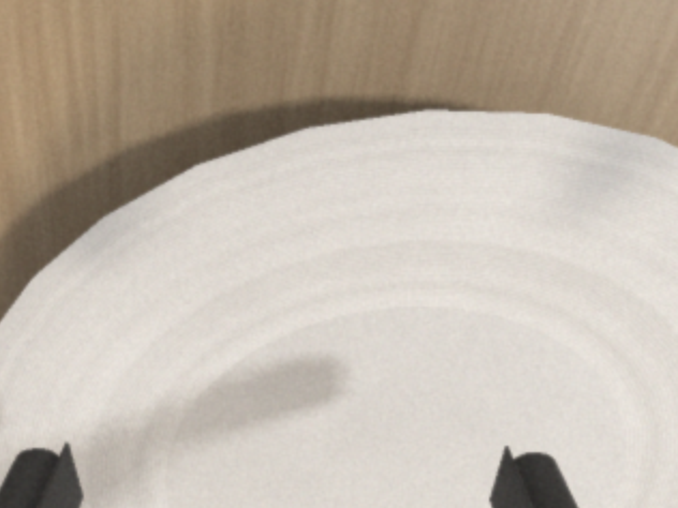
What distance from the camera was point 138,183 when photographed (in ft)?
0.466

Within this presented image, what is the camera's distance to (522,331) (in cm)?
16.5

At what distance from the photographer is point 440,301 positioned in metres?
0.158

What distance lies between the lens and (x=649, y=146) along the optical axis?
0.406 ft

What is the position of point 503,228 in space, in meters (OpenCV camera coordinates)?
(0.037, -0.005, 0.140)

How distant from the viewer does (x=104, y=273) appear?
0.130 metres

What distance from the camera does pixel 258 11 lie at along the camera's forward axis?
0.420ft

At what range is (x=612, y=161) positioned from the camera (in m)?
0.126

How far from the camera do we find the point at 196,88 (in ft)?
0.439
